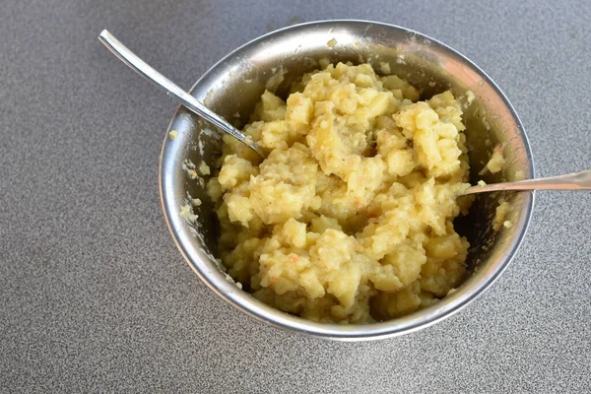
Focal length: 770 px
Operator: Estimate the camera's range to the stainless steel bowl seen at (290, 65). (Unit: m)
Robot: Measured from the camera, the stainless steel bowl seen at (290, 65) is 0.522 metres away.
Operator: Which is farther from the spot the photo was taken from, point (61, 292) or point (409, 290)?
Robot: Of point (61, 292) and point (409, 290), the one farther from the camera is point (61, 292).
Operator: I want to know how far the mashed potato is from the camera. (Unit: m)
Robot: The camera is separated from the mashed potato by 0.469 metres.
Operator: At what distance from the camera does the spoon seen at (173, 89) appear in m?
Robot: The spoon seen at (173, 89) is at a depth of 0.475 metres.
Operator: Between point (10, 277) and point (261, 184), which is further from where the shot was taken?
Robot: Seen from the camera, of point (261, 184) and point (10, 277) the further one is point (10, 277).
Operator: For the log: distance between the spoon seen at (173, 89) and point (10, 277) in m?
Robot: As the crow flies, the spoon seen at (173, 89) to point (10, 277) is 0.186 metres.
